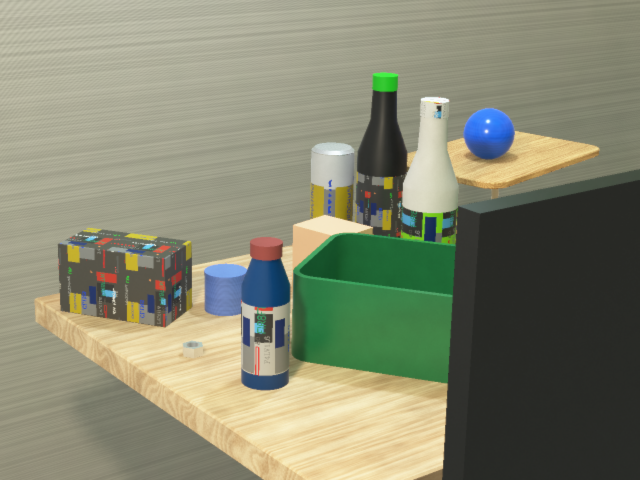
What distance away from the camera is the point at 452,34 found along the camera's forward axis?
2.149 metres

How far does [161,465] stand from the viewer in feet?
6.568

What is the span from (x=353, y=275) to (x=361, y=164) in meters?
0.177

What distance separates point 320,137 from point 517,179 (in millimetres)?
594

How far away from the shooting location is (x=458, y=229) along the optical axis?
800mm

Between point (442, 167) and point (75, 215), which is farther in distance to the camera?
point (75, 215)

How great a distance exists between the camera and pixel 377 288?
1.188 meters

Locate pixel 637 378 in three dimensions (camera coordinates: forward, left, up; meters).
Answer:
(0.931, -0.236, -0.103)

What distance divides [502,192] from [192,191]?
67.9 cm

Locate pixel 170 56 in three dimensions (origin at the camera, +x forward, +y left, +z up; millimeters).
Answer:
(1822, 217, 267)

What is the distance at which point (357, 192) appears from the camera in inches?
59.15

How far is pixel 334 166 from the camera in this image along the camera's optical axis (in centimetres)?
151.6

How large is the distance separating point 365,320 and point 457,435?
14.71 inches

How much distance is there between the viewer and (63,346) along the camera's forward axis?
183.6 centimetres

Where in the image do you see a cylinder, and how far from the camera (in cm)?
[223, 289], 134.1 cm

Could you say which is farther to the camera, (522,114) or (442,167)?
(522,114)

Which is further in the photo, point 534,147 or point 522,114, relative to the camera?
point 522,114

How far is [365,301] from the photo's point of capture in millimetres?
1196

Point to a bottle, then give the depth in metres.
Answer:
[381, 162], 1.470 metres
